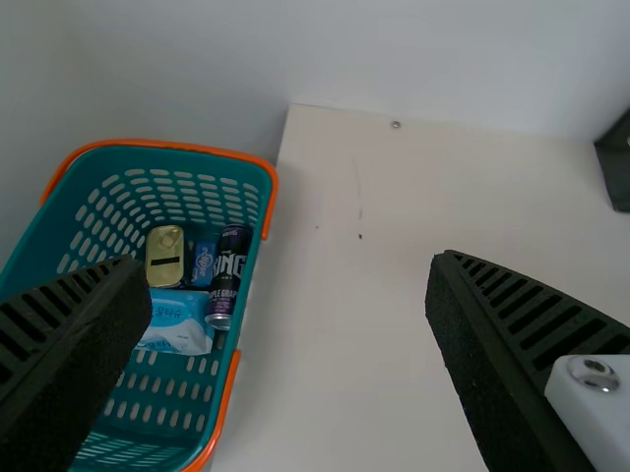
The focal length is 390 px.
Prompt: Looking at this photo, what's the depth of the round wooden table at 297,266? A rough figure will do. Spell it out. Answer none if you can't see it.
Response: none

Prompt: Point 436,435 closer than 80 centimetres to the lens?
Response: yes

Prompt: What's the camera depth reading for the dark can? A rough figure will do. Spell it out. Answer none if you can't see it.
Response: fifty-five centimetres

